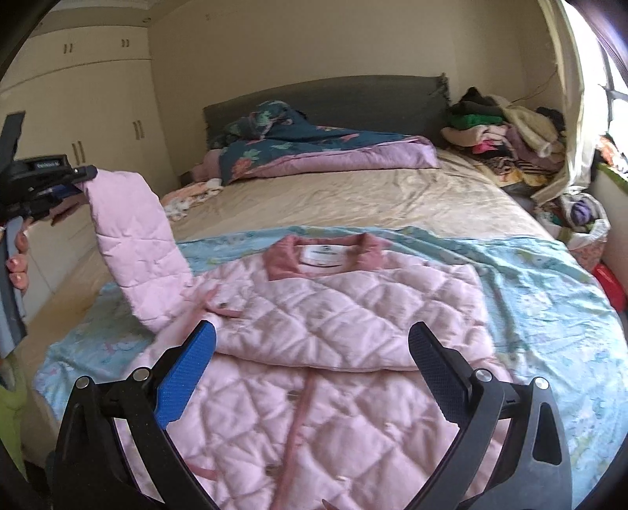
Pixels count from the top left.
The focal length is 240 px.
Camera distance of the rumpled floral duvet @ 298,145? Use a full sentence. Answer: From where the picture was taken, the rumpled floral duvet @ 298,145 is about 120.3 centimetres away.
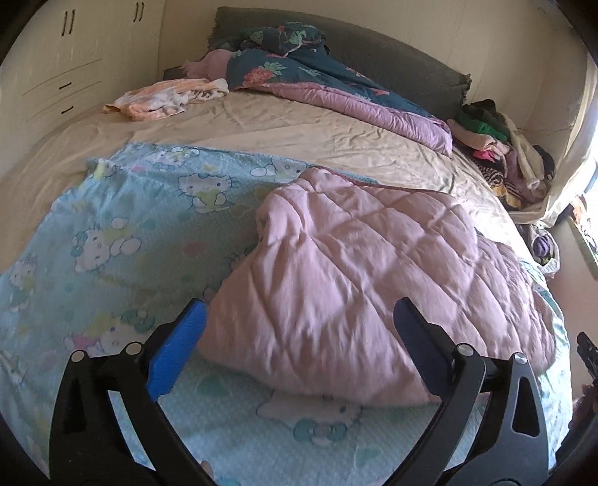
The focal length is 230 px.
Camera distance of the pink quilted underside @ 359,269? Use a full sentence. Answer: From where the picture was taken, the pink quilted underside @ 359,269 is about 18.2 centimetres away.
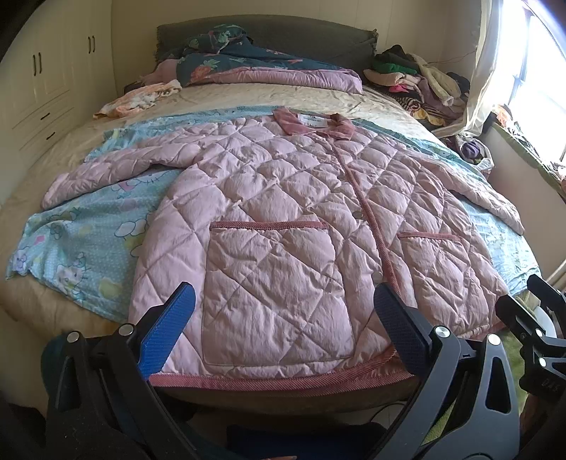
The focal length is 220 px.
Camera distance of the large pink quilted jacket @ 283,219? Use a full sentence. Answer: From where the picture was taken, the large pink quilted jacket @ 283,219 is about 26.9 centimetres away.
